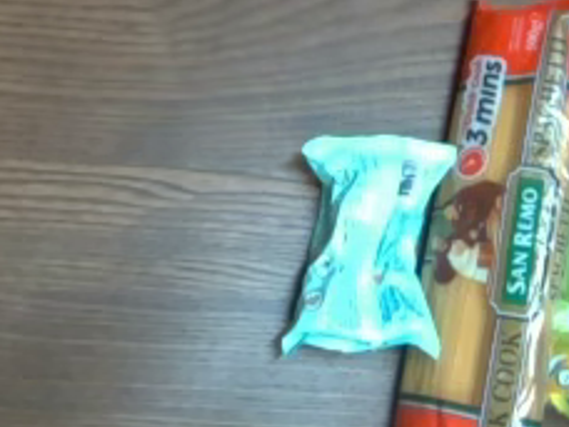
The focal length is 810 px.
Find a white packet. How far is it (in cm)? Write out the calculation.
Pixel: (365, 305)
Edge pixels: (360, 349), (379, 138)
Size in the image = sqrt((379 - 360)**2 + (349 - 138)**2) = 212 px
Physical size ~ 11.5 cm
Depth = focal length * physical size / size in the image = 810 * 11.5 / 212 = 43.9 cm
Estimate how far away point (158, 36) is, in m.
0.481
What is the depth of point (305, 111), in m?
0.478
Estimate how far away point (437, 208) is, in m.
0.447
